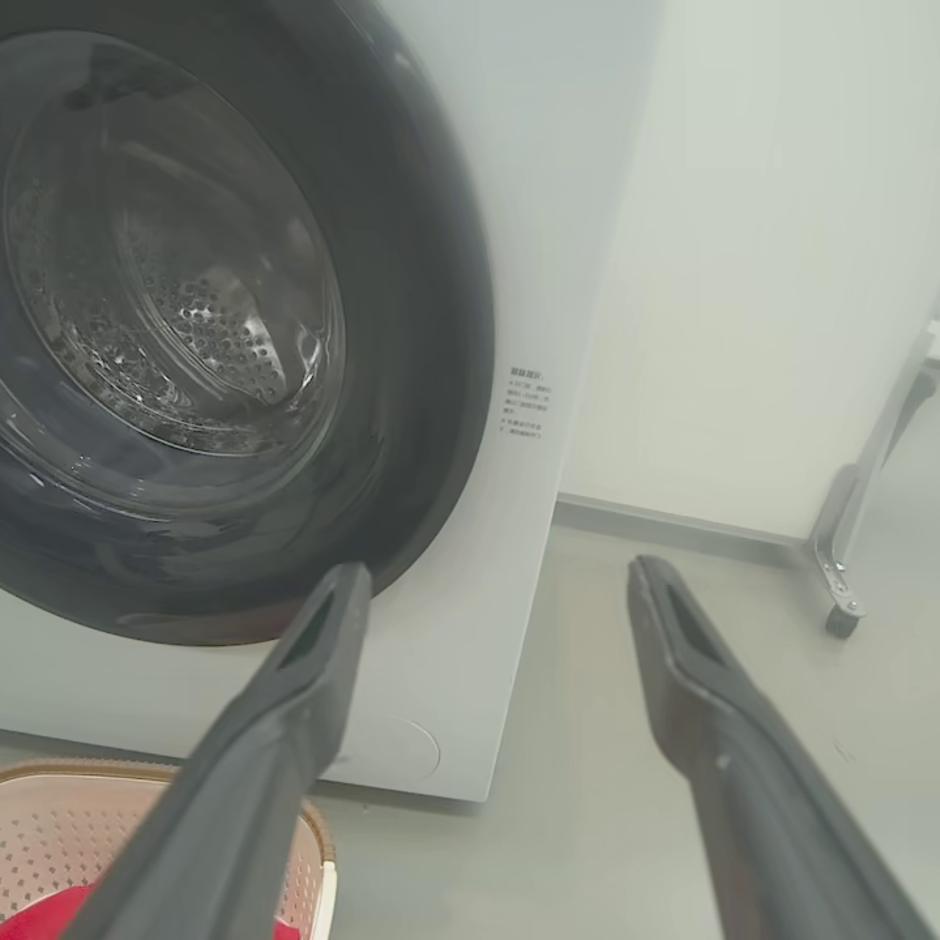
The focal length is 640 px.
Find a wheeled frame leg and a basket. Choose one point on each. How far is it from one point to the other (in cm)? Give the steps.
Wheeled frame leg: pixel (847, 622), depth: about 97.8 cm
Basket: pixel (24, 837), depth: about 47.0 cm
Gap in the image plane: about 89.8 cm
Depth gap = 97.8 - 47.0 = 50.8 cm
Distance = sqrt(gap in the image plane^2 + depth gap^2) = sqrt(89.8^2 + 50.8^2) = 103.2 cm
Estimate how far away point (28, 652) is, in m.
0.542
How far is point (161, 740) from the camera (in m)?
0.599
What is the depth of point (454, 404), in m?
0.357
